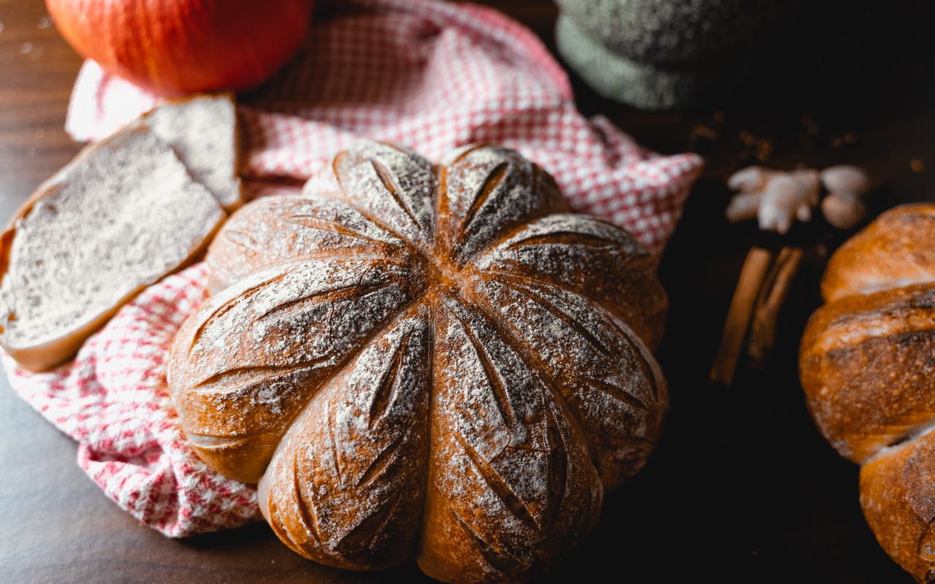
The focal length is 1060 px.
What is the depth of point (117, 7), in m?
0.549
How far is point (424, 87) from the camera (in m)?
0.653
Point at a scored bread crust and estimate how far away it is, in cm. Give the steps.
Pixel: (426, 363)
Edges: (176, 340), (666, 389)
Span in pixels = sqrt((666 - 176)^2 + (389 - 340)^2) = 492 px
True span: about 21.3 cm
Depth = focal length * true span / span in pixels = 1060 * 21.3 / 492 = 45.9 cm
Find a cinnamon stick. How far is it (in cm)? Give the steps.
Pixel: (740, 315)
Edges: (718, 382), (761, 247)
Span in pixels = sqrt((761 - 718)^2 + (382 - 247)^2) = 142 px
True span: about 7.5 cm
Depth = focal length * true span / span in pixels = 1060 * 7.5 / 142 = 56.0 cm
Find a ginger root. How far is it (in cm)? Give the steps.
Pixel: (798, 196)
Edges: (732, 198), (865, 194)
Span in pixels = sqrt((865 - 732)^2 + (198 - 194)^2) = 133 px
True span: about 7.4 cm
Depth = focal length * true span / span in pixels = 1060 * 7.4 / 133 = 59.0 cm
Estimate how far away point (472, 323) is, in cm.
45.8
